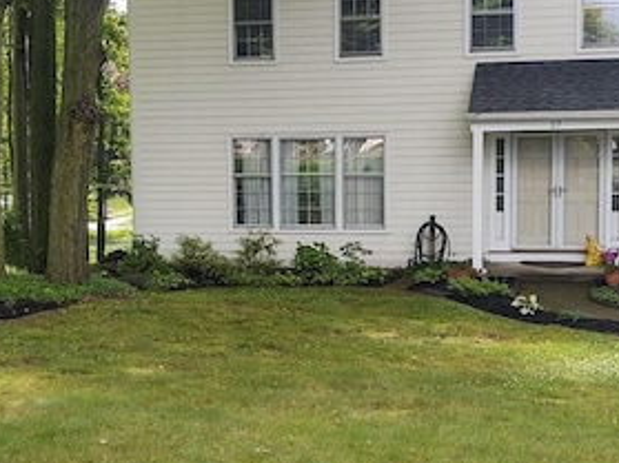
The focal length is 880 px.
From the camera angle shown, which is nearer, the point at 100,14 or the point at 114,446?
the point at 114,446

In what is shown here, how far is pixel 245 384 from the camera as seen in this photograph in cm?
666

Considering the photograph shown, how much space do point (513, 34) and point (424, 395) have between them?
328 inches

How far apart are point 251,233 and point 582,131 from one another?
533 centimetres

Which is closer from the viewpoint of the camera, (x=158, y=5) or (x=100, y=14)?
(x=100, y=14)

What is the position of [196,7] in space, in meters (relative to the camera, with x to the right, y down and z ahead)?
(-1.81, -3.60, 14.13)

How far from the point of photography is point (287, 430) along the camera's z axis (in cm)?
538

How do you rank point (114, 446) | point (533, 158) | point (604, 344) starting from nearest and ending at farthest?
point (114, 446), point (604, 344), point (533, 158)

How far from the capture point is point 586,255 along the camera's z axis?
13.0 metres

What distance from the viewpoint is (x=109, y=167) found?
25266 mm

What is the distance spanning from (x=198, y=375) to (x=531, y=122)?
717cm

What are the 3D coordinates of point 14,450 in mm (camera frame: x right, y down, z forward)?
(-1636, 1218, 4973)

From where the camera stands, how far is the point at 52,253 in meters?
11.5

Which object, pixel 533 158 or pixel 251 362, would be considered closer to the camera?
pixel 251 362

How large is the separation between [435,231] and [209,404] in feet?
26.3

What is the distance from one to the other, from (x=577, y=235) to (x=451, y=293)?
2.87m

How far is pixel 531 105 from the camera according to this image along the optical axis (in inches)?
486

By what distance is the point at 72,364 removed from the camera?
24.0 feet

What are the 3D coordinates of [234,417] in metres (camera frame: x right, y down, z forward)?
(-0.48, 1.19, 5.68)

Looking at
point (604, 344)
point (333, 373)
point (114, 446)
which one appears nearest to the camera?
point (114, 446)

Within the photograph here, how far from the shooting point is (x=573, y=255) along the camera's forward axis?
13.2 metres

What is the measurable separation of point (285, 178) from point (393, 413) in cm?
859

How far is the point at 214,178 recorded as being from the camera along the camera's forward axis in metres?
14.2
